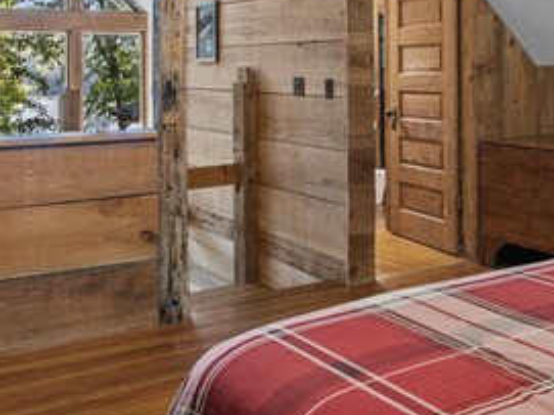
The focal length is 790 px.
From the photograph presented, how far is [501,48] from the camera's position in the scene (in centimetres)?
424

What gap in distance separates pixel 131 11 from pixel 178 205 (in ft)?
15.9

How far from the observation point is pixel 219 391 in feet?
3.55

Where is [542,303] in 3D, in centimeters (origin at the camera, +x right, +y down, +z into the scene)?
(42, 15, 127)

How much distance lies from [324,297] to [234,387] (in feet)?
8.84

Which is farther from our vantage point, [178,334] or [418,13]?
[418,13]

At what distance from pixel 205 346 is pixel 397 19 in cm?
270

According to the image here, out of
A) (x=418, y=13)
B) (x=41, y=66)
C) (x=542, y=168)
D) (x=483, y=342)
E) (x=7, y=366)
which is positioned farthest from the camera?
(x=41, y=66)

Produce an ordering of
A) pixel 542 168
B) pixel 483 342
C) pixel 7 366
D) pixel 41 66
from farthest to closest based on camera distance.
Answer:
1. pixel 41 66
2. pixel 542 168
3. pixel 7 366
4. pixel 483 342

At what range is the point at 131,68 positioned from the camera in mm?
7774

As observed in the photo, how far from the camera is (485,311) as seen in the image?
1240mm

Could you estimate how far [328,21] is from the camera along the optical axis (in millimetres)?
3835

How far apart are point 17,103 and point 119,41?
1154 millimetres

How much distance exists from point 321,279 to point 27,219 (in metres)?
1.65

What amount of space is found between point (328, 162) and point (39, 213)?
1534 mm

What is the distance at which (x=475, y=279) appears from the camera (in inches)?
55.7

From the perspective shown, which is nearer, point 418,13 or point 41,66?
point 418,13

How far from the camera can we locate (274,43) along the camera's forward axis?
4.31 metres

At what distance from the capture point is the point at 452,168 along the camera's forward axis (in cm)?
456

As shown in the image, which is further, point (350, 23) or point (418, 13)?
point (418, 13)

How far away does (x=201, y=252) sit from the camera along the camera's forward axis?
5.38m

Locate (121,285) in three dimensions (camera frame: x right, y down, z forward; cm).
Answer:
(-62, 31, 320)

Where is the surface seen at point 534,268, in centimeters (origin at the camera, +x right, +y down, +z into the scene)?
(47, 11, 148)
